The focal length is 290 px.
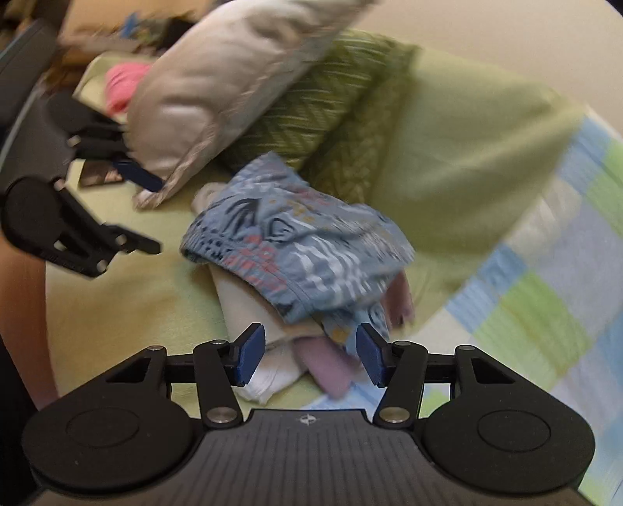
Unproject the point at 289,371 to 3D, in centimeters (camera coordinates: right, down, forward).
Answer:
(-2.0, 9.3, 25.0)

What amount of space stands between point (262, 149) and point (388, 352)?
45.9 centimetres

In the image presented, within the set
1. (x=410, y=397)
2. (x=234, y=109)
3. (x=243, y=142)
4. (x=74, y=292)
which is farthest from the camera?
(x=243, y=142)

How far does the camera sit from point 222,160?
0.506 metres

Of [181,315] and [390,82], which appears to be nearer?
[181,315]

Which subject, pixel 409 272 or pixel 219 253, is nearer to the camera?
pixel 219 253

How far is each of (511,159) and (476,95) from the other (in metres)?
0.158

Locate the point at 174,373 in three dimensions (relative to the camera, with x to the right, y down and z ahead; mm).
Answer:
(-45, 35, 84)

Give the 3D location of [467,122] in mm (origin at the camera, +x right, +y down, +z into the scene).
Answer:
(299, -278, 447)

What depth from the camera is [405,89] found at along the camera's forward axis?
51.4cm

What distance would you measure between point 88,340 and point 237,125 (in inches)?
14.32

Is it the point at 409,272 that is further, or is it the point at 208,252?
the point at 409,272

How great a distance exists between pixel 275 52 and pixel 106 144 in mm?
274

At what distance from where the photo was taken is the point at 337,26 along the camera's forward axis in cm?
32.8

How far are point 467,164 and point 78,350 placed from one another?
1.976 ft

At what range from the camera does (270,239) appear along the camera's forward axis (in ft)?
0.827

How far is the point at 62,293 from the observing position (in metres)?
0.205

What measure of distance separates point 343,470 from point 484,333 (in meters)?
0.439

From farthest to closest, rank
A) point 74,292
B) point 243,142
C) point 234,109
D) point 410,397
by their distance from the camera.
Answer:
point 243,142 → point 234,109 → point 74,292 → point 410,397

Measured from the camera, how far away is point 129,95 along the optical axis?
0.594 m

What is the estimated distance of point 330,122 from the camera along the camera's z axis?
1.602 ft

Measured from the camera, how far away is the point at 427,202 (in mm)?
511

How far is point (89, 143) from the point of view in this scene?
0.157 meters
